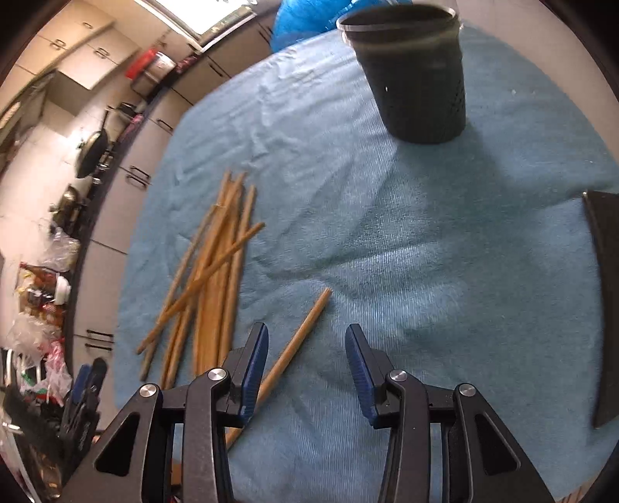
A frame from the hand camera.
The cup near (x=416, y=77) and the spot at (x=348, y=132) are 4 in apart.
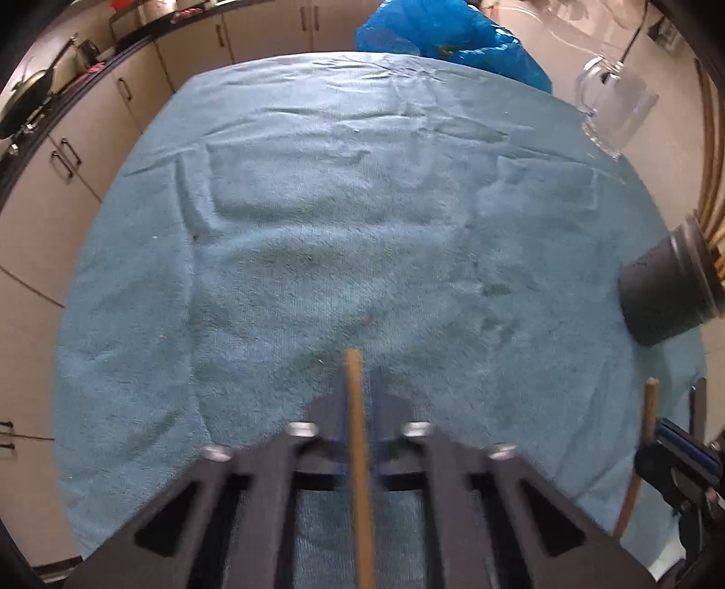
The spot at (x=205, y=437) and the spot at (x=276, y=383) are 2 in apart.
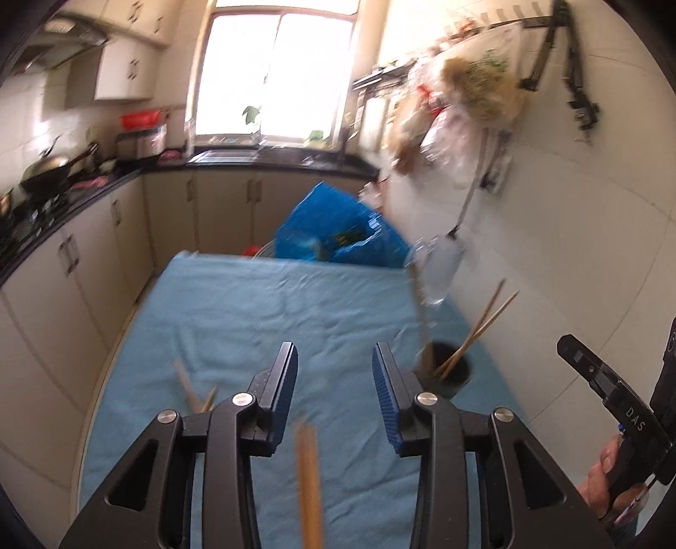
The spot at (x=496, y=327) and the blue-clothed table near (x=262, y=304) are 23 in apart.
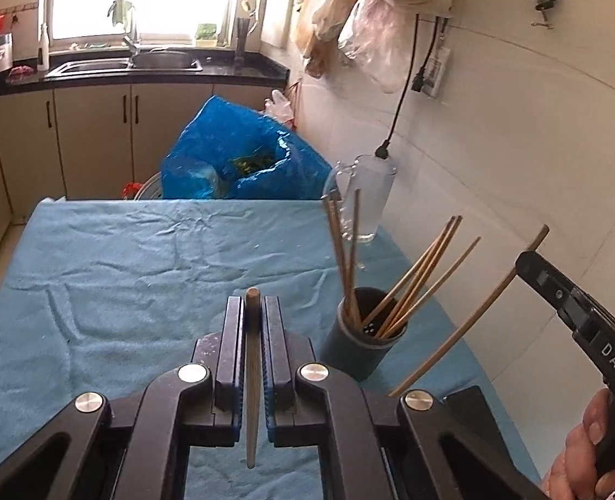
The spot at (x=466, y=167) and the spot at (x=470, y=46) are 10 in apart.
